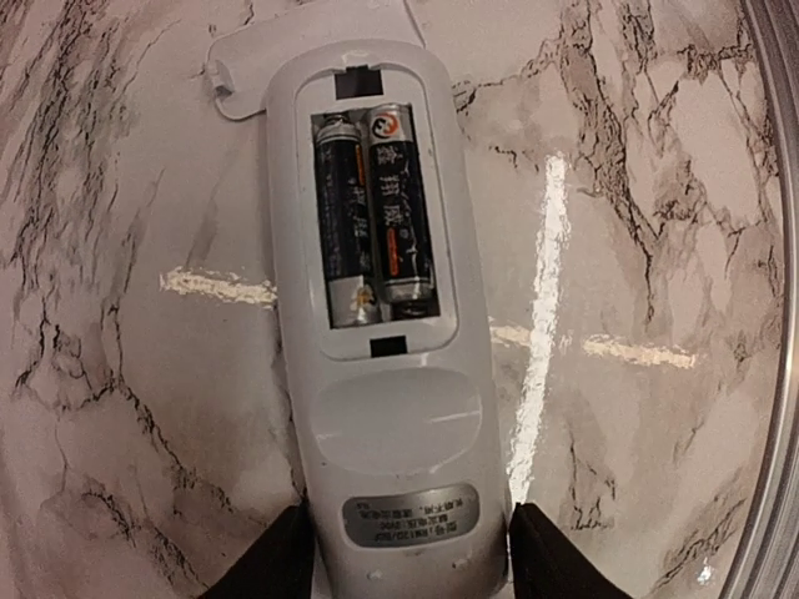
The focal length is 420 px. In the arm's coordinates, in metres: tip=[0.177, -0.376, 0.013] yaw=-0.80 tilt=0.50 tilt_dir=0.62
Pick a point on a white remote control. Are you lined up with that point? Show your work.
White remote control: at (390, 449)
Spot straight below the gripper: (411, 527)
Offset right in the image ≈ -0.005 m
Offset up in the image ≈ 0.025 m
Image right, in the arm's axes = (cos(yaw), sin(yaw)) = (cos(-0.80), sin(-0.80)) = (0.697, -0.717)
Image up, in the arm's axes = (-sin(yaw), cos(yaw)) = (0.717, 0.697)
Move = offset right * image right + offset up * image up = -0.005 * (0.697, -0.717) + 0.025 * (0.717, 0.697) = (0.014, 0.021) m
Target = tip + move = (0.177, -0.376) + (0.014, 0.021) = (0.191, -0.355) m
Length of the move = sqrt(0.014^2 + 0.021^2) = 0.025 m
Lined up (within 0.02 m)? 0.025 >= 0.02, so no
